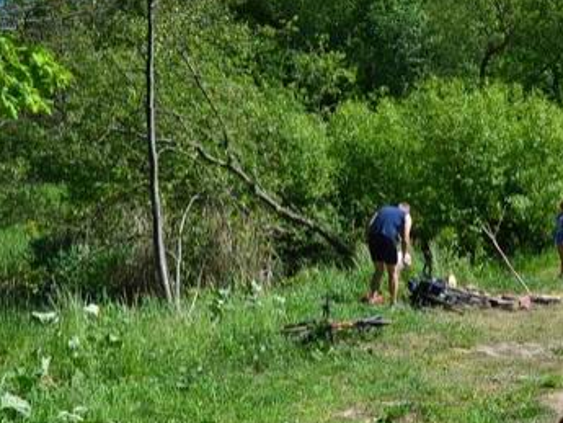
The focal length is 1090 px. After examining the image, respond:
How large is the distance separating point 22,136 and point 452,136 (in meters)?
8.56

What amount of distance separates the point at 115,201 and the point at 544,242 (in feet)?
29.7

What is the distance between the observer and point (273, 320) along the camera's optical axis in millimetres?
14381

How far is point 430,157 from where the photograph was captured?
22951mm

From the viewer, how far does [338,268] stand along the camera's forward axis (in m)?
20.8

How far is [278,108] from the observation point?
2183 cm

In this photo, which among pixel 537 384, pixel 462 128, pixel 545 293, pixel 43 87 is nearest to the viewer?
pixel 537 384

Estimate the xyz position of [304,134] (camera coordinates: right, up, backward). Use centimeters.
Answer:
(47, 152, -2182)

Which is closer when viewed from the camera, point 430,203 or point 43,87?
point 43,87

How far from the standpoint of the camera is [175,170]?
795 inches

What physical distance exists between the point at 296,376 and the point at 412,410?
201 centimetres

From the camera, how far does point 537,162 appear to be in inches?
909

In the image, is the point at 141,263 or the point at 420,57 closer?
the point at 141,263

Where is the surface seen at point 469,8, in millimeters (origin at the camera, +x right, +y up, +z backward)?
(7025, 7567, -40627)

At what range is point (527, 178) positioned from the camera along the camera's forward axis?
22888 mm

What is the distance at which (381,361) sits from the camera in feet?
40.2

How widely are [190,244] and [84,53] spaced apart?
388 centimetres

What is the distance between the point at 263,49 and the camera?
24.4 metres

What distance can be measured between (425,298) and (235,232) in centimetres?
525

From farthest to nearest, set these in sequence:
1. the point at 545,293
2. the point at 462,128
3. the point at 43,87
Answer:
1. the point at 462,128
2. the point at 545,293
3. the point at 43,87

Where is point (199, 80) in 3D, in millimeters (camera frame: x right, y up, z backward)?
(-1442, 2344, -20067)

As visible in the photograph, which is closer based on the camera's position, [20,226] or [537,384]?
[537,384]

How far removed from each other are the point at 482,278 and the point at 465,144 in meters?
3.71
